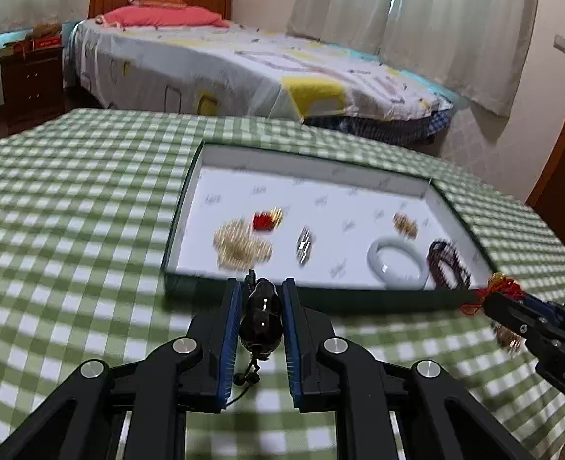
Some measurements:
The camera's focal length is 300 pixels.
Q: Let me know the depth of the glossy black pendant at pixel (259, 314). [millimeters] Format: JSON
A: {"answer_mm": 108}
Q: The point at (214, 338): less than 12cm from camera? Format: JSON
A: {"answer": true}
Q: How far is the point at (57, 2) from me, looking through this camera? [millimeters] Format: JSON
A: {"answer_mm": 1177}
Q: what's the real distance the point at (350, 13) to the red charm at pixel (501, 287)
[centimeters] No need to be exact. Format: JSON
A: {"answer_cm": 205}
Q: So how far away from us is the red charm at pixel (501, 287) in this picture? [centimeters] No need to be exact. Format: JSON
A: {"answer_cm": 17}
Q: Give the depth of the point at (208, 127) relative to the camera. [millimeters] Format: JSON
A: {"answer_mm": 455}
